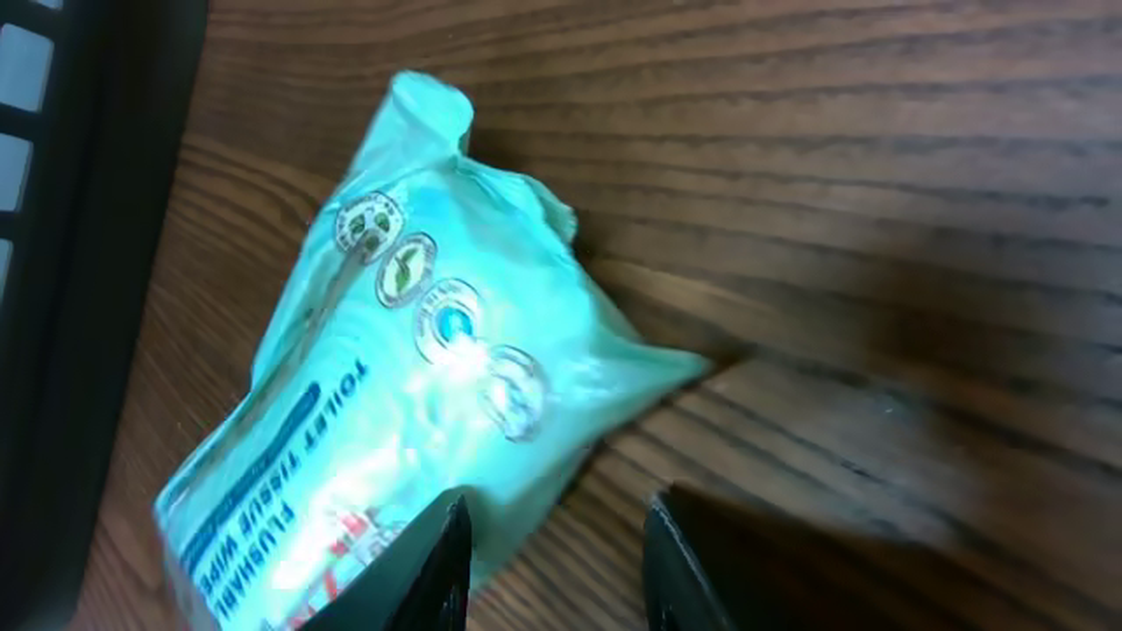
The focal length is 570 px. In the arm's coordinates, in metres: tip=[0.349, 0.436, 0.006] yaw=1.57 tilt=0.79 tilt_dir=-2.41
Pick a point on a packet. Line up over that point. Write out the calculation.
Packet: pixel (405, 370)
Where the gripper would land: (554, 521)
Gap right in the picture: about -0.016 m
Gap up in the picture: about 0.025 m
Picture right, in the arm's axes = (cos(yaw), sin(yaw)) = (cos(1.57), sin(1.57)) = (0.001, 1.000)
Picture up, in the arm's axes = (-sin(yaw), cos(yaw)) = (-1.000, 0.001)
Move = gap right * picture right + gap up * picture up = -0.016 * (0.001, 1.000) + 0.025 * (-1.000, 0.001) = (-0.025, -0.016) m
Goal = tip + move = (0.349, 0.436) + (-0.025, -0.016) = (0.324, 0.420) m
Distance to move = sqrt((-0.025)^2 + (-0.016)^2) = 0.030 m
Lined up to begin with (within 0.02 m)? 0.030 >= 0.02, so no
